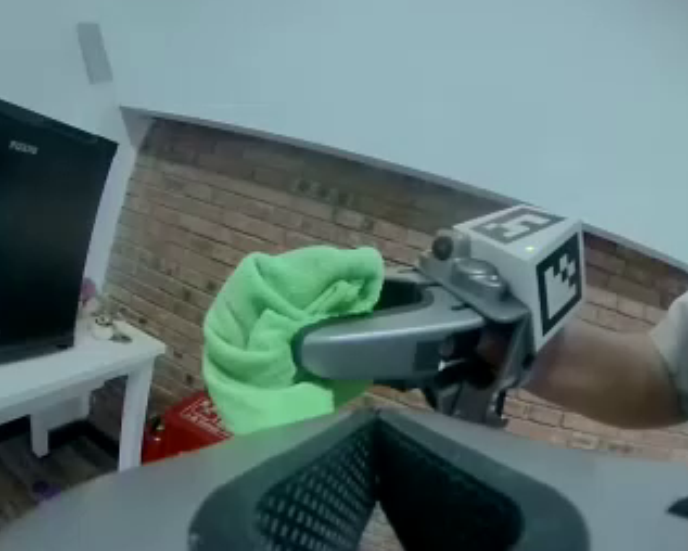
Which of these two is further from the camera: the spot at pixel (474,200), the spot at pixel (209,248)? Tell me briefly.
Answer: The spot at pixel (209,248) is farther.
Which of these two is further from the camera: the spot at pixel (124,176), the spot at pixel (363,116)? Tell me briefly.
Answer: The spot at pixel (124,176) is farther.
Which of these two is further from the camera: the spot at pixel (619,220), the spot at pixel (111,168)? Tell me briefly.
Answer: The spot at pixel (111,168) is farther.
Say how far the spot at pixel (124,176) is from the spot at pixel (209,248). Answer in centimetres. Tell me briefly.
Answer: Around 48.9 cm.
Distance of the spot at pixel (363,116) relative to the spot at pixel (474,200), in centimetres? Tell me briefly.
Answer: 41.6 cm
